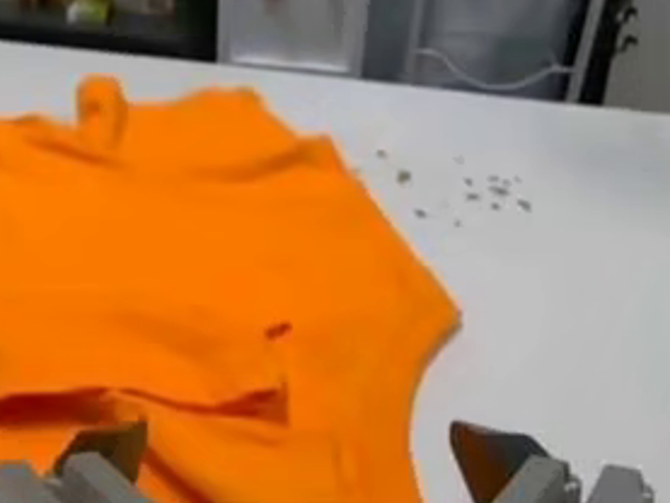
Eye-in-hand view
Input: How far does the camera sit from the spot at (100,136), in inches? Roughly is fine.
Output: ~18 in.
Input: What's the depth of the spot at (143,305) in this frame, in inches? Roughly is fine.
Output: ~13 in.
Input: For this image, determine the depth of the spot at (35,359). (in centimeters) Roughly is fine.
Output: ~30 cm.
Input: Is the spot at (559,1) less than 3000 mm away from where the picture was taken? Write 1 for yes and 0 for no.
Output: 1
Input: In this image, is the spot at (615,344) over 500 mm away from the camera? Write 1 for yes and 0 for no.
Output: 0
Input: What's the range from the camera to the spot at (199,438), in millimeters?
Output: ~279 mm.
